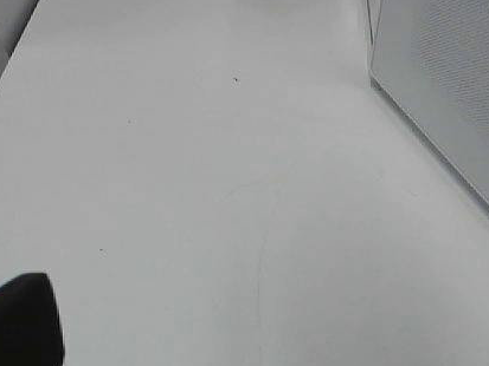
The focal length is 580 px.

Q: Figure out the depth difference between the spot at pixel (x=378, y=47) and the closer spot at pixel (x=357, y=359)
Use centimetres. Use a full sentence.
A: The spot at pixel (x=378, y=47) sits deeper in the scene than the spot at pixel (x=357, y=359), by 14.2 centimeters.
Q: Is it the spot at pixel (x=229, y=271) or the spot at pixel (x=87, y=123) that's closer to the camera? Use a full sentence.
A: The spot at pixel (x=229, y=271) and the spot at pixel (x=87, y=123) differ in depth, and the closer of them is the spot at pixel (x=229, y=271).
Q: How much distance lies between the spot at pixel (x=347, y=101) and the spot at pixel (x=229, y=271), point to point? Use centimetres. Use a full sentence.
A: The spot at pixel (x=347, y=101) and the spot at pixel (x=229, y=271) are 20.7 centimeters apart.
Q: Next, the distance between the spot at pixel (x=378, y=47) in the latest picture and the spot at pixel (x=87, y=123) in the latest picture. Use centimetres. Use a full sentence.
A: Going straight from the spot at pixel (x=378, y=47) in the latest picture to the spot at pixel (x=87, y=123) in the latest picture covers 26.3 centimeters.
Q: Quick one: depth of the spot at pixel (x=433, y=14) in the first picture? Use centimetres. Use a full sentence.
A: The estimated depth of the spot at pixel (x=433, y=14) in the first picture from the camera is 42.3 centimeters.
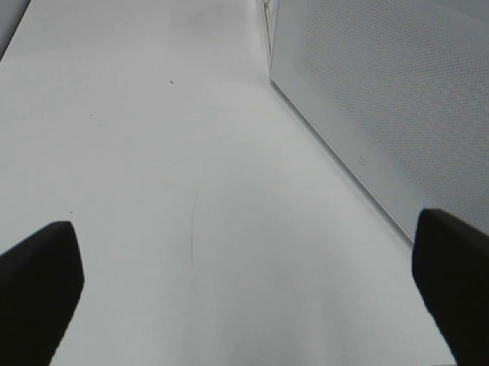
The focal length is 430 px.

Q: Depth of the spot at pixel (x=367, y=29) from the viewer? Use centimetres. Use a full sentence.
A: The range from the camera to the spot at pixel (x=367, y=29) is 34.8 centimeters.
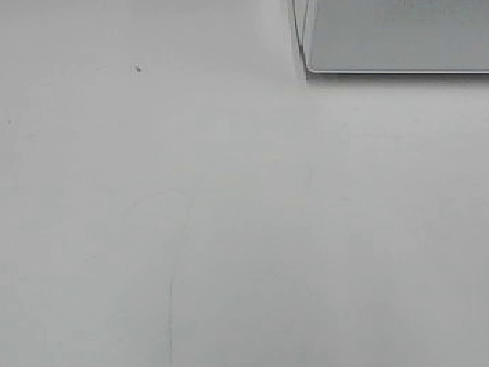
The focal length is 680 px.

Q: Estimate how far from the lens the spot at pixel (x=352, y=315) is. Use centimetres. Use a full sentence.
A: The camera is separated from the spot at pixel (x=352, y=315) by 41.2 centimeters.
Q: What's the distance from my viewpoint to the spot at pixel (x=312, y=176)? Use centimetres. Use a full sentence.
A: Along the camera's viewing axis, the spot at pixel (x=312, y=176) is 48.3 centimeters out.
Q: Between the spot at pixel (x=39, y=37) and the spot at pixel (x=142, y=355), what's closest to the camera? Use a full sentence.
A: Comparing the spot at pixel (x=39, y=37) with the spot at pixel (x=142, y=355), the nearer to the camera is the spot at pixel (x=142, y=355).
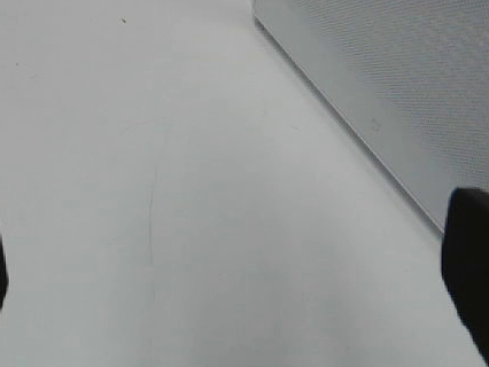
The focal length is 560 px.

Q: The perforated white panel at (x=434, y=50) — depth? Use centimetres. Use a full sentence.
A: The range from the camera to the perforated white panel at (x=434, y=50) is 34.4 centimeters.
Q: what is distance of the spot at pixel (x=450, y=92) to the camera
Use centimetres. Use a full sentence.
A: Along the camera's viewing axis, the spot at pixel (x=450, y=92) is 34.7 centimeters out.
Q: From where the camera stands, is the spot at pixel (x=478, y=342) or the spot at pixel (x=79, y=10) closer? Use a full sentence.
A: Weighing the spot at pixel (x=478, y=342) against the spot at pixel (x=79, y=10) for camera distance, the nearer is the spot at pixel (x=478, y=342).
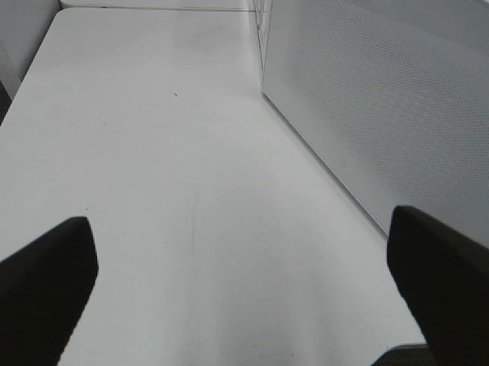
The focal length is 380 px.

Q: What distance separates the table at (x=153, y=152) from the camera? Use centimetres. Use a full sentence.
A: The table at (x=153, y=152) has a depth from the camera of 47.1 centimeters.
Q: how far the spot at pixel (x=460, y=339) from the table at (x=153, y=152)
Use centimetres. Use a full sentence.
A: In the real scene, the spot at pixel (x=460, y=339) and the table at (x=153, y=152) are separated by 42.0 centimeters, point to point.
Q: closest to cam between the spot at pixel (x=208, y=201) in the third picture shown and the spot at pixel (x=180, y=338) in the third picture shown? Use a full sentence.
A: Of the spot at pixel (x=180, y=338) in the third picture shown and the spot at pixel (x=208, y=201) in the third picture shown, the one nearer the lens is the spot at pixel (x=180, y=338) in the third picture shown.
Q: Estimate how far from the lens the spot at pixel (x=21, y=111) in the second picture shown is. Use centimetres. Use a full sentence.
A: Along the camera's viewing axis, the spot at pixel (x=21, y=111) in the second picture shown is 49.8 centimeters out.
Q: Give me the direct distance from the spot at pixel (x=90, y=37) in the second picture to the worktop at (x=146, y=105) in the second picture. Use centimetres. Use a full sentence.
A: The straight-line distance between the spot at pixel (x=90, y=37) in the second picture and the worktop at (x=146, y=105) in the second picture is 16.4 centimeters.
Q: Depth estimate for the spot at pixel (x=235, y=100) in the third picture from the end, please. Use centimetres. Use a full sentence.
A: The z-distance from the camera to the spot at pixel (x=235, y=100) in the third picture from the end is 53.1 centimeters.
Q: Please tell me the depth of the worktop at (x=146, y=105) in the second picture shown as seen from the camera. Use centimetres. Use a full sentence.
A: The worktop at (x=146, y=105) in the second picture shown appears at a camera distance of 51.2 centimeters.
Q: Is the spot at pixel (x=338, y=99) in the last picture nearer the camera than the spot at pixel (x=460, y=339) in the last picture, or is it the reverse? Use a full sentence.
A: Comparing how far the spot at pixel (x=338, y=99) in the last picture and the spot at pixel (x=460, y=339) in the last picture are from the camera, the nearer is the spot at pixel (x=460, y=339) in the last picture.
